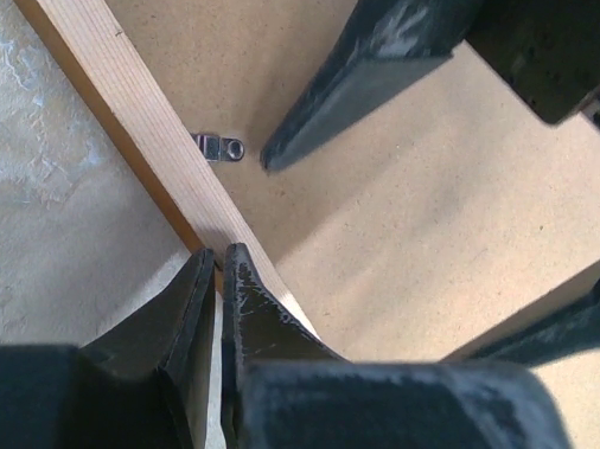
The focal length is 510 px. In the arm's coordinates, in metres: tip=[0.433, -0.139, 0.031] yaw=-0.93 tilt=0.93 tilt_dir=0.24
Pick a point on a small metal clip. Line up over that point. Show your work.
Small metal clip: at (221, 147)
Going straight down, the gripper lands at: (198, 247)
Gap right in the picture ≈ 0.005 m
Gap up in the picture ≈ 0.031 m
Picture right, in the arm's axes = (cos(yaw), sin(yaw)) = (cos(-0.93), sin(-0.93)) = (0.598, -0.802)
Picture up, in the arm's axes = (-sin(yaw), cos(yaw)) = (0.802, 0.598)
Move = gap right × picture right + gap up × picture up = 0.005 × (0.598, -0.802) + 0.031 × (0.802, 0.598) = (0.028, 0.015) m
Target = tip + move = (0.433, -0.139) + (0.028, 0.015) = (0.461, -0.124) m
Distance to move = √(0.028² + 0.015²) = 0.032 m
Lined up before moving (within 0.02 m)? 0.032 ≥ 0.02, so no
